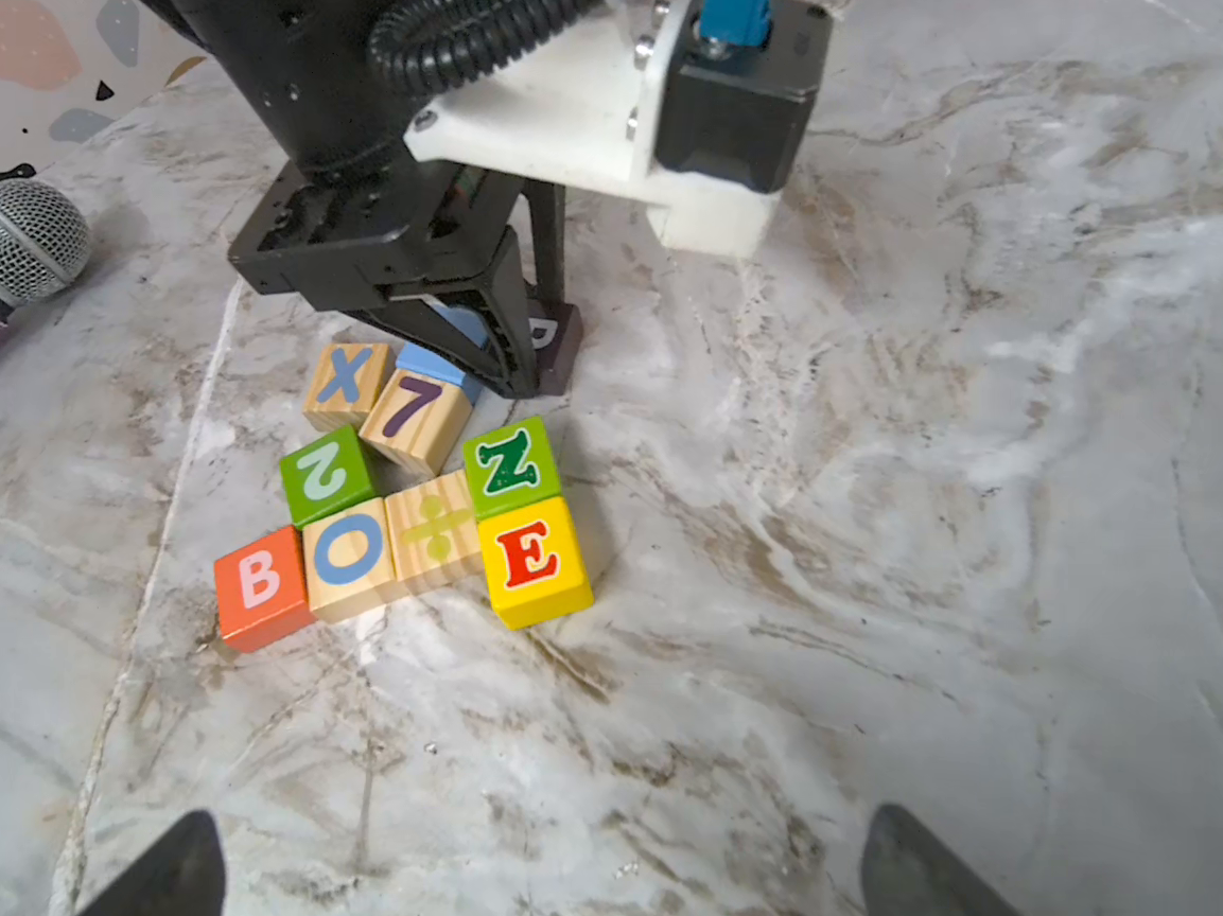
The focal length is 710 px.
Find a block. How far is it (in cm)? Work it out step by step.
Location: (534, 565)
Endpoints: (485, 577), (578, 551)
Span in pixels = √((578 - 485)² + (577 - 551)²) = 97 px
True span ≈ 2.9 cm
Distance = focal length × true span / span in pixels = 710 × 2.9 / 97 = 21.2 cm
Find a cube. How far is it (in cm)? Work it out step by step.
Location: (350, 561)
Endpoints: (337, 514), (361, 613)
Span in pixels = √((361 - 337)² + (613 - 514)²) = 102 px
True span ≈ 3.2 cm
Distance = focal length × true span / span in pixels = 710 × 3.2 / 102 = 22.3 cm
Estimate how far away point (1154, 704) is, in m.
0.18
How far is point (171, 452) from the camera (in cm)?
29.0
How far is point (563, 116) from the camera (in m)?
0.16
